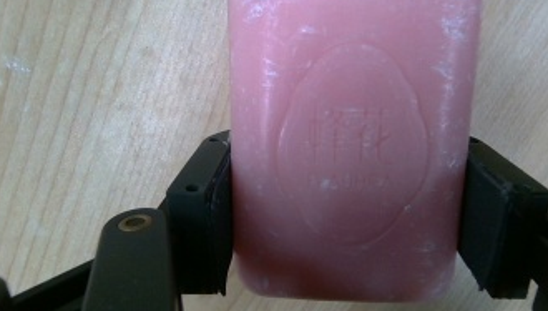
closest between the surface at x=289, y=54 and the surface at x=515, y=107: surface at x=289, y=54
the surface at x=540, y=125 distance from lens (centimeters): 10.0
which farther the surface at x=122, y=102 vs the surface at x=480, y=230: surface at x=122, y=102
the surface at x=322, y=37 depth estimate (centimeters): 6.6
3D dist the surface at x=480, y=230 to the surface at x=440, y=135 (centimeters): 2.1
camera depth of the surface at x=440, y=135 (centimeters): 6.8
